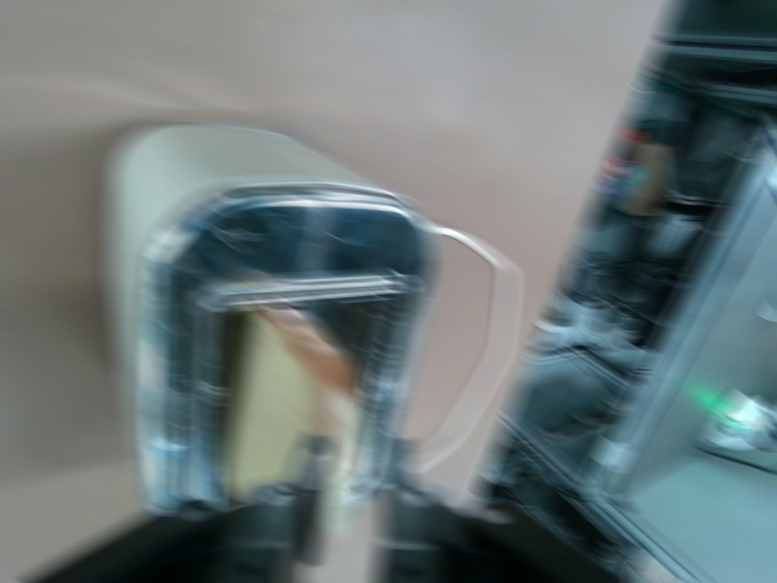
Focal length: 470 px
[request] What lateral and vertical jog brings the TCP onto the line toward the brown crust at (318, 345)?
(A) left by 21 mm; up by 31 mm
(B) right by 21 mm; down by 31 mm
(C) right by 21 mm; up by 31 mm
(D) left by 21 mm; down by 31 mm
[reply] A
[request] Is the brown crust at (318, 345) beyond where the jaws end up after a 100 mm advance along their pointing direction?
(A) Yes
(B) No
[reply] B
